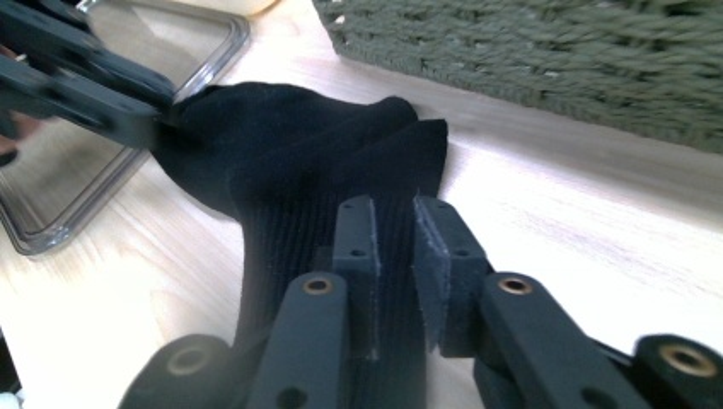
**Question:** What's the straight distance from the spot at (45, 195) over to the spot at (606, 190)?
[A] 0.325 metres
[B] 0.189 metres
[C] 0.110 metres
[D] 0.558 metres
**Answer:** [A] 0.325 metres

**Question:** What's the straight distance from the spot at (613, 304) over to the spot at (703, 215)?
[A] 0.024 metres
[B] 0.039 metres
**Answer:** [B] 0.039 metres

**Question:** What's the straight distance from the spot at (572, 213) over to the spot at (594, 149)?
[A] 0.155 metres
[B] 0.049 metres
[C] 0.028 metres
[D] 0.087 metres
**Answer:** [C] 0.028 metres

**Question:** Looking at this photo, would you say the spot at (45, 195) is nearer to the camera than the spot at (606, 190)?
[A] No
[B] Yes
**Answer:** [A] No

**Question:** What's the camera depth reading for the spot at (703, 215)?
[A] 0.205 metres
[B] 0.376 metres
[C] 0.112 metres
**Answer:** [C] 0.112 metres

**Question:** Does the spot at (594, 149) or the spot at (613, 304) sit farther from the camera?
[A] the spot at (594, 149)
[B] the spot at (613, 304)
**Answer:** [A] the spot at (594, 149)

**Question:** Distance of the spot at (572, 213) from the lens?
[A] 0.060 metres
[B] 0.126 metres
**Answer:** [B] 0.126 metres

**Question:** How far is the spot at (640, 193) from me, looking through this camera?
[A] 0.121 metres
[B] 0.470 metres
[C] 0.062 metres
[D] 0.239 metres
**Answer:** [A] 0.121 metres

